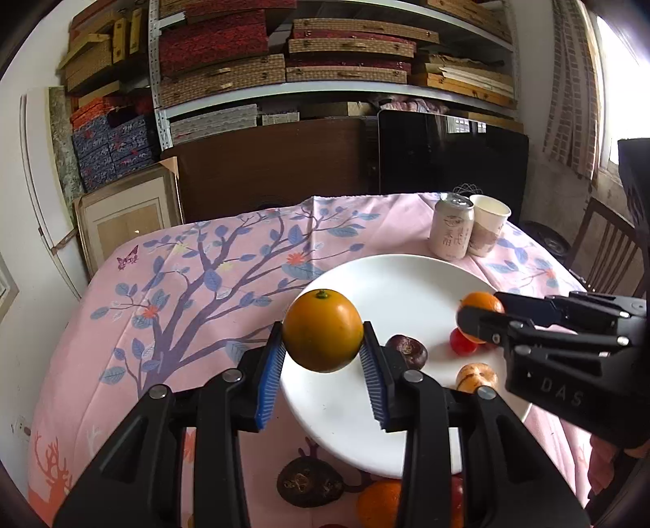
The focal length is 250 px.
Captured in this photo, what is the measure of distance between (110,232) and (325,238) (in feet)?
3.621

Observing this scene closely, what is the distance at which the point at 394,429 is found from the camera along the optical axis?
0.064 meters

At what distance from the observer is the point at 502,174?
99.9cm

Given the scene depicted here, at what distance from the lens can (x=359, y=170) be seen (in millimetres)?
1018

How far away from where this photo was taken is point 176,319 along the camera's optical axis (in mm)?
274

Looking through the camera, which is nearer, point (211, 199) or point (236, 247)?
point (236, 247)

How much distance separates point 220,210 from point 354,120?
69.3cm

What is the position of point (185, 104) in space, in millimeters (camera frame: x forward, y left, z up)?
(752, 563, 673)

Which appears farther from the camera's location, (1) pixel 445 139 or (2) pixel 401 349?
(1) pixel 445 139

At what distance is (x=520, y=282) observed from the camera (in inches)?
11.23

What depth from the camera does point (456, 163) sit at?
962 millimetres

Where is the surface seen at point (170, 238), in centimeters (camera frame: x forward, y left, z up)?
(42.7, 29.8, 6.0)

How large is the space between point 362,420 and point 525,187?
1560mm

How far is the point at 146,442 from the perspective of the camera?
0.138 ft

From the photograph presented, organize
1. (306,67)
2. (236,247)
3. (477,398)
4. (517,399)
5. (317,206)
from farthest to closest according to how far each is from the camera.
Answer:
(306,67) > (317,206) > (236,247) > (517,399) > (477,398)

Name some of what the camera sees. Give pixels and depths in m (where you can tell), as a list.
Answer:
- small orange (380, 502)
- bench (122, 309): 0.285 m
- dark brown wrinkled fruit (310, 484)
- yellow-orange fruit (322, 330): 0.096 m

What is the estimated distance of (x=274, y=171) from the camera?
97.0cm

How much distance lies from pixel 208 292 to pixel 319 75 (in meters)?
0.951
